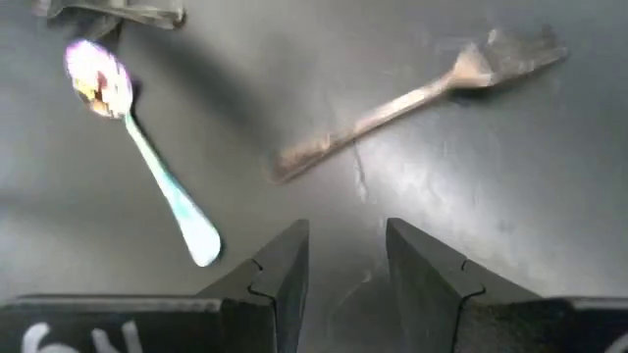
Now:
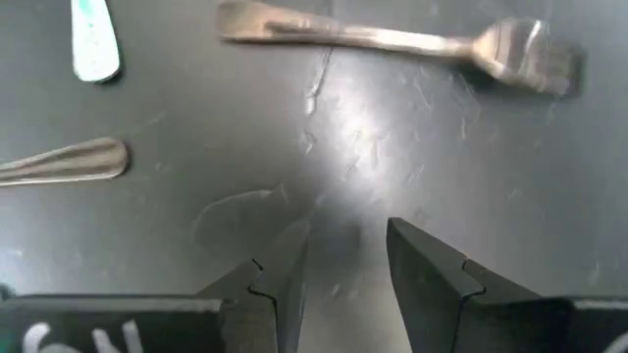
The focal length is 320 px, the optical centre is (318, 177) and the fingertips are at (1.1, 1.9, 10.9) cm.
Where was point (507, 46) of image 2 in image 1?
[482, 58]
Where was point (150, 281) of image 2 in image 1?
out of view
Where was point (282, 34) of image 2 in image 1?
[315, 158]
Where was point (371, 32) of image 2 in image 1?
[373, 115]
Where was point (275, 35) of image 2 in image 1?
[311, 161]
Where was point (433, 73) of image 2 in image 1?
[438, 111]
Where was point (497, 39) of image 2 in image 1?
[470, 59]
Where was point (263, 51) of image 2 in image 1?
[309, 174]
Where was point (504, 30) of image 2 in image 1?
[471, 50]
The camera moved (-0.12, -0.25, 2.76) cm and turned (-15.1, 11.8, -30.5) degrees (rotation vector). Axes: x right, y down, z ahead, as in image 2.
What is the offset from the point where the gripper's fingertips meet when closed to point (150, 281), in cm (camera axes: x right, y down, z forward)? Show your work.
In image 1: out of view, so can't triangulate
Estimated depth ≈ 14.6 cm
Right of the camera ≈ -7.8 cm
Down from the camera ≈ 4.9 cm
Offset = (right, down, depth) − fingertips = (-7.8, 4.9, 14.6) − (1.1, 1.9, 10.9) = (-8.9, 3.0, 3.7) cm
Between the fingers? no
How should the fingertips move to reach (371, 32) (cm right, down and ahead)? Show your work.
In image 1: (373, 115)
Lens distortion: small
With the camera's turn undone = (373, 115) rotated by (15.1, -11.8, 30.5) degrees = (359, 50)
Shift in y = 50 − 32 = 18 px
Pixels from centre = 50 − 177 = -127 px
Depth = (focal length × move down − pixels from centre × move ahead) ÷ shift = (320 × (-0.25) − (-127) × 2.76) ÷ 18 = (-80 − (-350.52)) ÷ 18 = 270.52 ÷ 18 = 15.0 cm
Right of the camera = (x − centre x) × depth ÷ focal length = (371 − 318) × 15.0 ÷ 320 = 2.5 cm
Down from the camera = (y − centre y) × depth ÷ focal length = (32 − 177) × 15.0 ÷ 320 = -6.8 cm
Offset = (right, down, depth) − fingertips = (2.5, -6.8, 15.0) − (1.1, 1.9, 10.9) = (1.4, -8.7, 4.1) cm
Between the fingers? no
